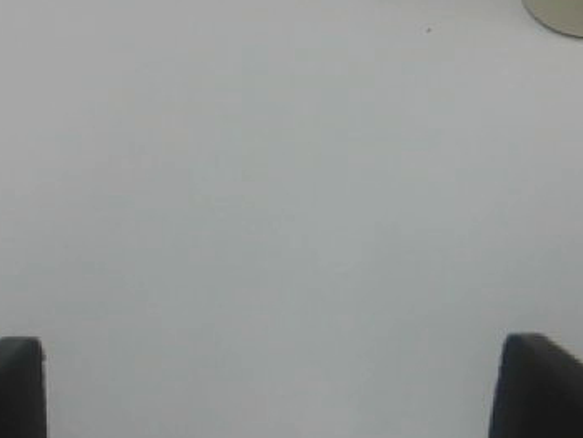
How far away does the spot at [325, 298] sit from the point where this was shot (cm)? 36.4
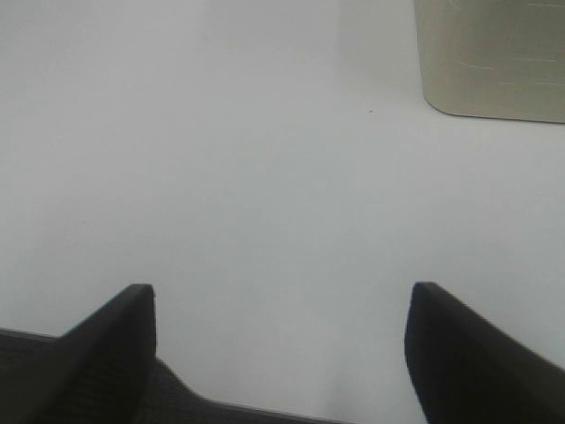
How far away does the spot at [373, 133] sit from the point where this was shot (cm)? 43.6
